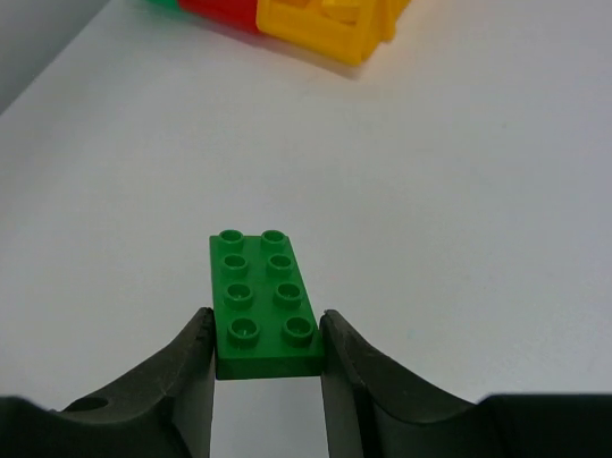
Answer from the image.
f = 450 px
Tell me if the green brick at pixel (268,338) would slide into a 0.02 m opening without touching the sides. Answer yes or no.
no
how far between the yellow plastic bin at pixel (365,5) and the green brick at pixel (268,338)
0.336 m
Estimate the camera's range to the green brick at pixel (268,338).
0.130 m
